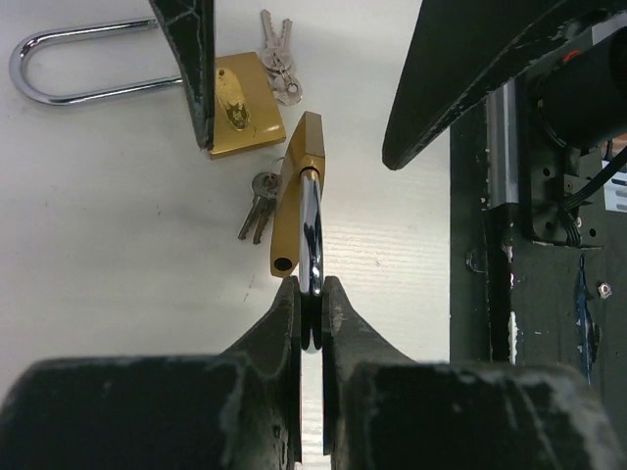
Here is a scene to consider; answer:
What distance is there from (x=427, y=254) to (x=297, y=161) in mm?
132

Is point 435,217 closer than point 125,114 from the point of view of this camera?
No

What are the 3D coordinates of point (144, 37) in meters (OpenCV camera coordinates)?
(-0.102, -0.115, 0.221)

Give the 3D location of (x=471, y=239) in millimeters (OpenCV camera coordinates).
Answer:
(111, 4, 280)

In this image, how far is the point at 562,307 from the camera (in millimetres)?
266

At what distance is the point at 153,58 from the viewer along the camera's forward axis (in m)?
0.221

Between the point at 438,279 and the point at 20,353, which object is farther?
the point at 438,279

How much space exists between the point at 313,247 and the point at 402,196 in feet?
0.469

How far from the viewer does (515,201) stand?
0.272 m

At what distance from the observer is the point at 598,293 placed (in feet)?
0.895

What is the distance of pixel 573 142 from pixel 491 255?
0.319ft

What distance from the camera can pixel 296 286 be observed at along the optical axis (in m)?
0.128

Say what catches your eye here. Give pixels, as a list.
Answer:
- brass padlock (294,196)

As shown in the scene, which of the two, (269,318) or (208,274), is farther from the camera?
(208,274)

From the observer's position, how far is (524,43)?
9.3 cm

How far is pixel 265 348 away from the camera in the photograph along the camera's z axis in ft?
0.266

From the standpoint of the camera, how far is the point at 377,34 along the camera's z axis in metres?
0.267

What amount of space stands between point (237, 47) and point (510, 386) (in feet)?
0.821
